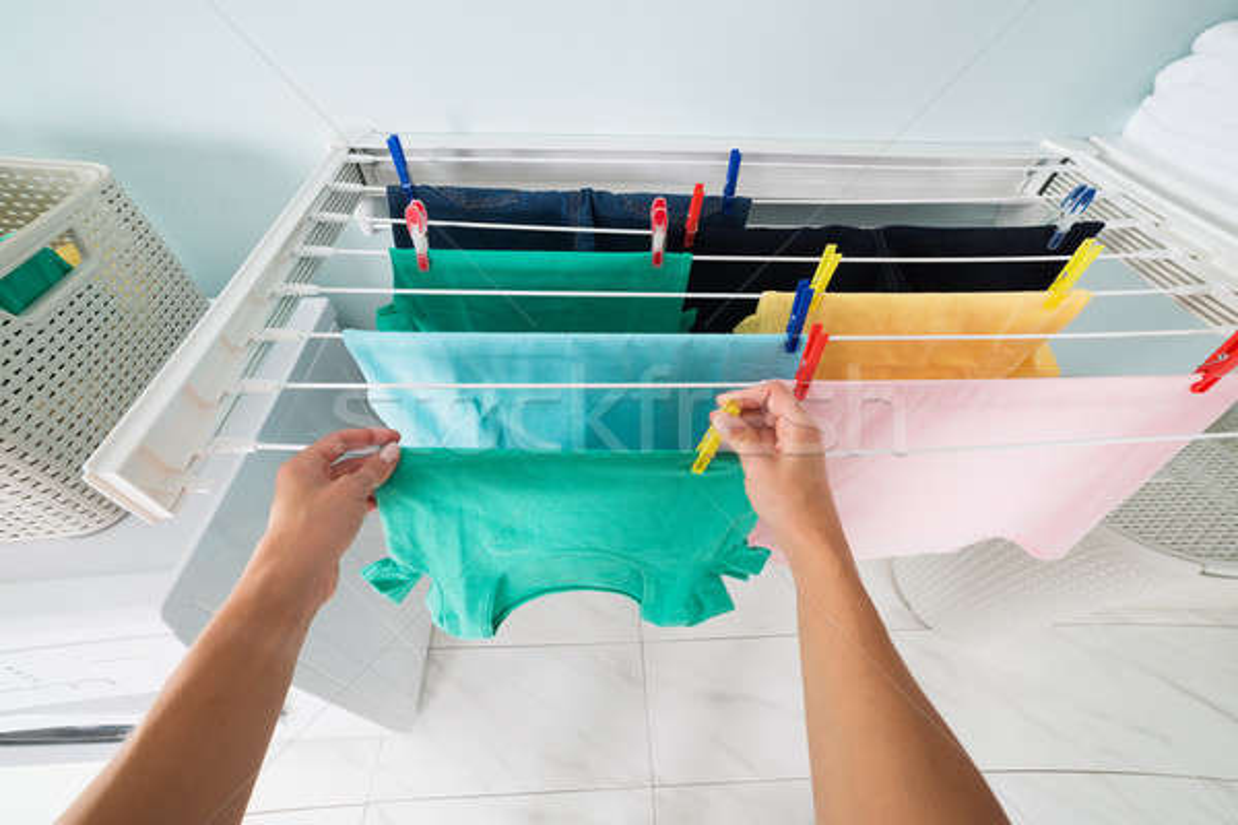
[request] Okay, and how long is the red clothespin at x=809, y=361 (cm)? Number only.
[reply] 7.2
